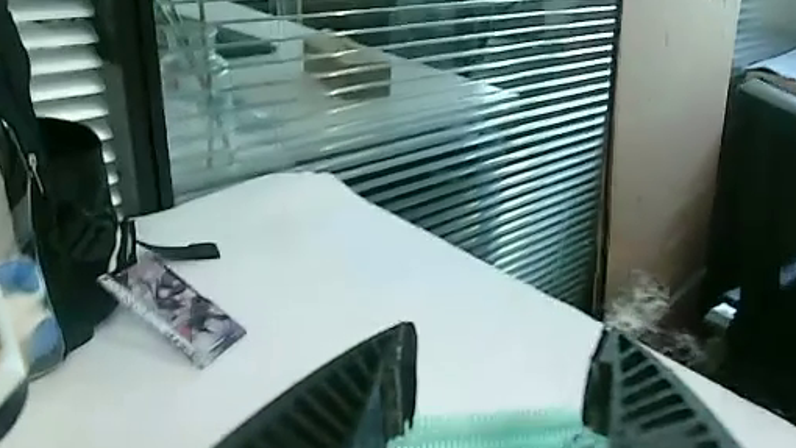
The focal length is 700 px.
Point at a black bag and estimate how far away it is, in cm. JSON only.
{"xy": [22, 217], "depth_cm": 42.6}
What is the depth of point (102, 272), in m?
0.490
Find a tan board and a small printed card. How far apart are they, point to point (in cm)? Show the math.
Tan board: at (670, 127), depth ≈ 126.0 cm
Small printed card: at (170, 303), depth ≈ 50.7 cm
Offset across the image ≈ 63.2 cm
Depth offset = 126.0 − 50.7 = 75.3 cm
Straight-line distance = √(offset across the image² + depth offset²) = √(63.2² + 75.3²) = 98.3 cm
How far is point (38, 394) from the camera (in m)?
0.453
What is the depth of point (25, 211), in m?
0.427
